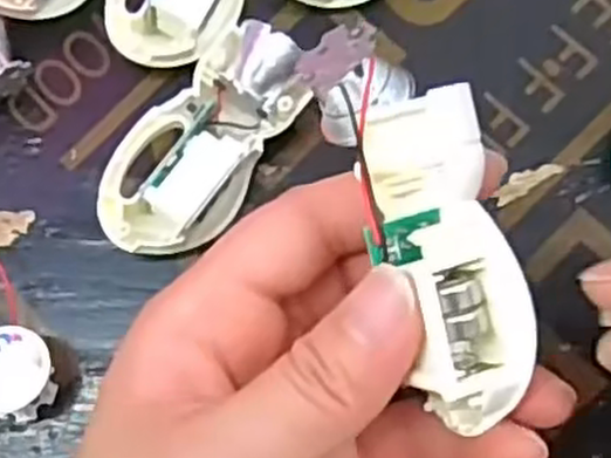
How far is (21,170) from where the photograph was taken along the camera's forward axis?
25.3 centimetres

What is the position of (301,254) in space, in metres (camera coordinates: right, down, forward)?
(-0.001, 0.006, 0.192)

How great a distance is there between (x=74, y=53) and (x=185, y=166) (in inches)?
2.39

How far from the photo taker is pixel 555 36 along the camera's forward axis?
0.262 m

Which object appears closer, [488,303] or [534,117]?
[488,303]

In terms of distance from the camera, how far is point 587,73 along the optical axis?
259 mm

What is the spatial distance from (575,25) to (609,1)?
0.011m

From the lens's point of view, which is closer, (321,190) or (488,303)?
(488,303)

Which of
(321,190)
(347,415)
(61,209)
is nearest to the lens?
(347,415)

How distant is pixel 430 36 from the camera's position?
0.264m

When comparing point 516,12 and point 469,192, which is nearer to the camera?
point 469,192

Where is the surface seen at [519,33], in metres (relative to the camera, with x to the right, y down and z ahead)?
(0.058, -0.054, 0.262)

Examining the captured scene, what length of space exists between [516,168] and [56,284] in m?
0.131

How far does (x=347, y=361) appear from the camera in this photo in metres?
0.169

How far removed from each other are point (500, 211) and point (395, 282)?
90mm

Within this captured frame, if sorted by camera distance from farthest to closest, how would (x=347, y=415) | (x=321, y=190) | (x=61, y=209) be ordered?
(x=61, y=209), (x=321, y=190), (x=347, y=415)

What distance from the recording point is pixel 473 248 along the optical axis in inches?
6.76

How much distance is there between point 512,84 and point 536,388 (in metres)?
0.105

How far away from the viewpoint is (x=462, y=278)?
0.562 feet

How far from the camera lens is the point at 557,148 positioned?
0.255 m

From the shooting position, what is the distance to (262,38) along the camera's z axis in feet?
0.774

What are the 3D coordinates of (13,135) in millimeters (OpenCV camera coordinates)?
(-85, -27, 256)

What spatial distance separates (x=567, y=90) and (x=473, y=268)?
105 millimetres
